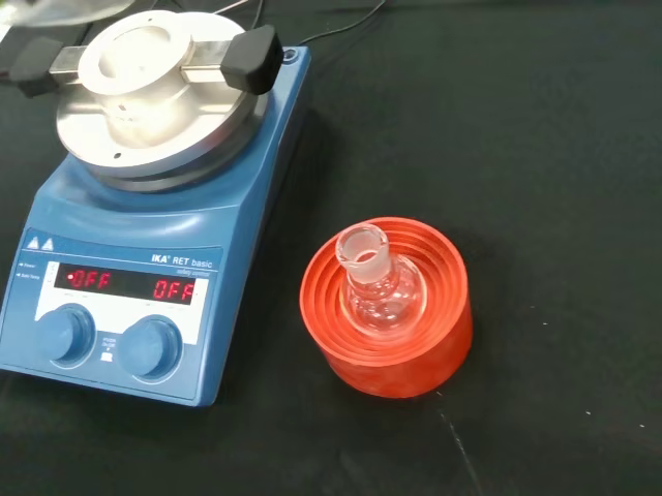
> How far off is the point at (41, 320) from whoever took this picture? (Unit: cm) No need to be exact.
39
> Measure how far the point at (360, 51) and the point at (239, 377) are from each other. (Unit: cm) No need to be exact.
30
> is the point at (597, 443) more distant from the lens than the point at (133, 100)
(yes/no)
No.
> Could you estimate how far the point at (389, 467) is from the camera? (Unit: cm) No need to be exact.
34
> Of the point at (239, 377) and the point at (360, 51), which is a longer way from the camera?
point at (360, 51)
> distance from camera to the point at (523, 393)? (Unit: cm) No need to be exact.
35
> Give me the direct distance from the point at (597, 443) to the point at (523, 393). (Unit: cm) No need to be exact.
4
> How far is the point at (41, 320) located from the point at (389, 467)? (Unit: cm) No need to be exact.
23
